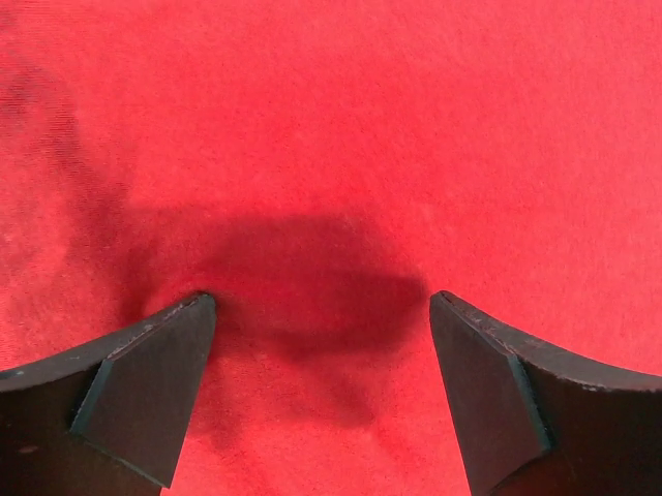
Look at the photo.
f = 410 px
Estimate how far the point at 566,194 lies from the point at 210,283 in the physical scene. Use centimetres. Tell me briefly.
Roughly 13.2 cm.
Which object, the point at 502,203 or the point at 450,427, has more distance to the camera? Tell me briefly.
The farther one is the point at 450,427.
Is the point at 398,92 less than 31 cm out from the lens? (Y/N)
Y
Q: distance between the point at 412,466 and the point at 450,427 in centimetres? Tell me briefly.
About 2.5 cm, straight-line.
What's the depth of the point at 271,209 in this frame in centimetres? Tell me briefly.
13.8 cm, roughly.
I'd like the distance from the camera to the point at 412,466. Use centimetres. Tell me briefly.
Looks like 17.4 cm.
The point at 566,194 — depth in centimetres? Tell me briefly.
I'd estimate 14.7 cm.
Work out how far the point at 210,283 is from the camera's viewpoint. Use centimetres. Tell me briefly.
Around 14.1 cm.
